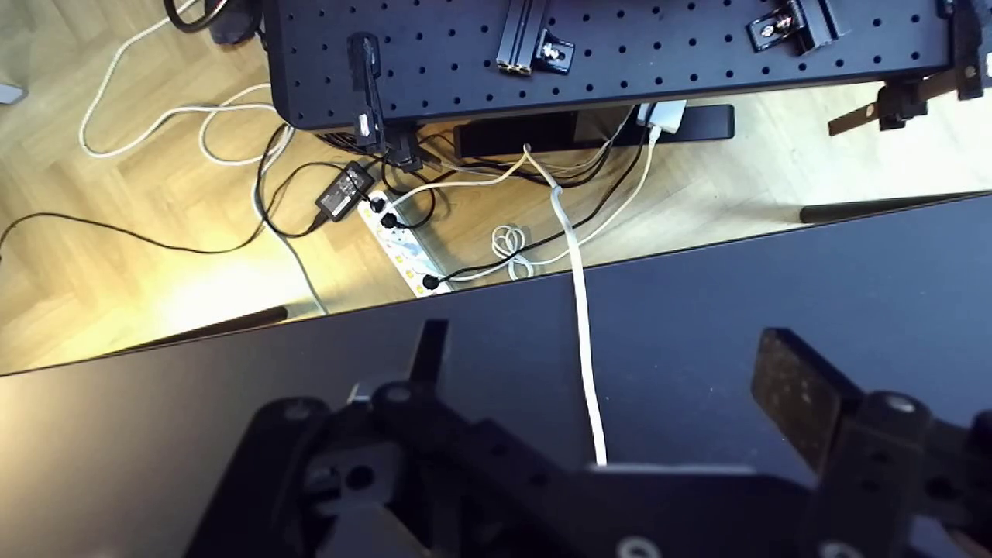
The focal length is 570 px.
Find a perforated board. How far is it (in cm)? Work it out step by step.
Location: (663, 49)
Edge pixels: (270, 65), (949, 65)
Size in pixels = 949 - 270 = 679 px
True size ≈ 66.3 cm
Depth = focal length · true size / size in pixels = 570 · 66.3 / 679 = 55.7 cm
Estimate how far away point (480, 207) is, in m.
1.307
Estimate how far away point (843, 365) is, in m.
0.526
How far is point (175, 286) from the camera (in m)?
1.468
